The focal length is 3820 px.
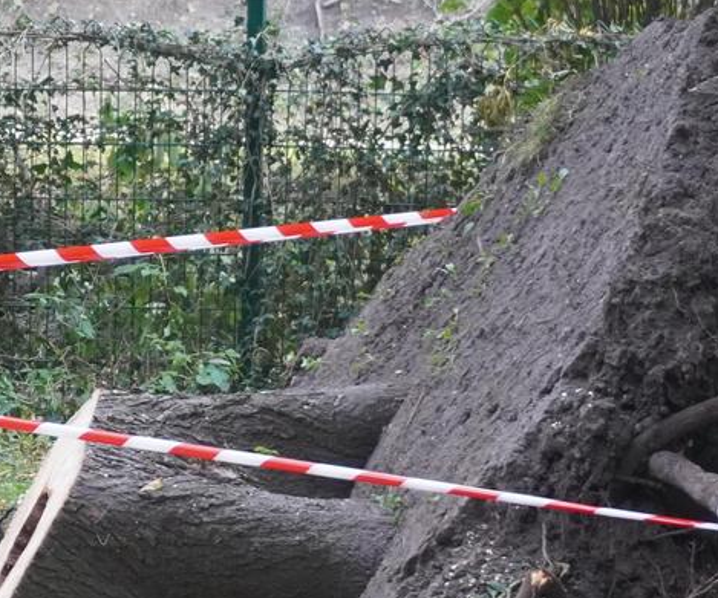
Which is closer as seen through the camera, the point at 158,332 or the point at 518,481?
the point at 518,481

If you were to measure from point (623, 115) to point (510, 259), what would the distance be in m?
0.69

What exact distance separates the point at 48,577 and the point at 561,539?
1902 millimetres

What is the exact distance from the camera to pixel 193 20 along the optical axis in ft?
187

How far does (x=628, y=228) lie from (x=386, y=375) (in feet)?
9.29

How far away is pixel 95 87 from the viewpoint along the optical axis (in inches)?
830

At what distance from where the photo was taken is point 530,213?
13141 mm

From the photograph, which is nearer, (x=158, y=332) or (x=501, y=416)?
(x=501, y=416)

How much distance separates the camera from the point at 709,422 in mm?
9984

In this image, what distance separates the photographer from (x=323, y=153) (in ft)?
70.5

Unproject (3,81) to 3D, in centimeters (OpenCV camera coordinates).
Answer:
(-195, -119, 2094)

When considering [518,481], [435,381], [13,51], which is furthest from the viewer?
[13,51]

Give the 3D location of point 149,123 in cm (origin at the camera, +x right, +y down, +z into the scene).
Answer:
(-117, -98, 2132)

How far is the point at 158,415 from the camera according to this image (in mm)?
12620

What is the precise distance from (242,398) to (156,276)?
8526mm

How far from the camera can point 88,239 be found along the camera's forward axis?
21.3 metres

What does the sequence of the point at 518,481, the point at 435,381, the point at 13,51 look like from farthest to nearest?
the point at 13,51 → the point at 435,381 → the point at 518,481

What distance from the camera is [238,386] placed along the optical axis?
70.5 feet

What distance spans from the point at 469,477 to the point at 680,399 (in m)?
0.73

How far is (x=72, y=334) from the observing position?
70.1ft

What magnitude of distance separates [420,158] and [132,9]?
36525 mm

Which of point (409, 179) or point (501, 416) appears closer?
point (501, 416)

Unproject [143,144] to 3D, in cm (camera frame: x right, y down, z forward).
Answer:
(-120, -86, 2130)
